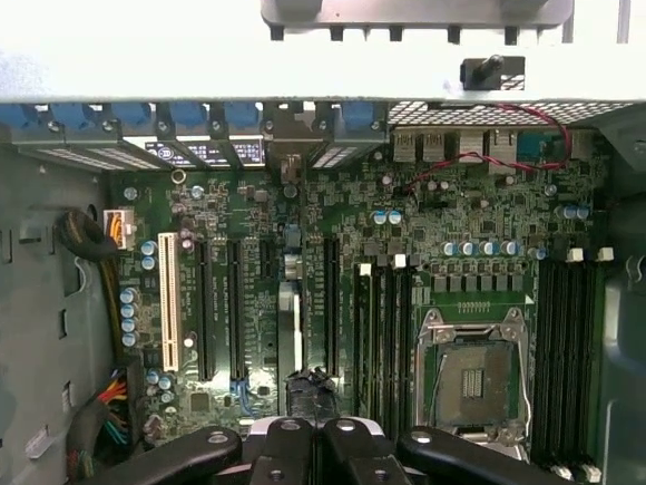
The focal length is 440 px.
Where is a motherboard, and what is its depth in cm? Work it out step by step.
Location: (368, 273)
Edges: (122, 285), (597, 289)
Size in the image = sqrt((597 - 122)**2 + (289 - 285)**2) = 475 px
True size ~ 31.2 cm
Distance from the camera = focal length * true size / size in the image = 440 * 31.2 / 475 = 28.9 cm
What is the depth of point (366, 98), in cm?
12.9
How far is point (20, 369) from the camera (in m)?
0.184
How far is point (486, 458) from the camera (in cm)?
9.2
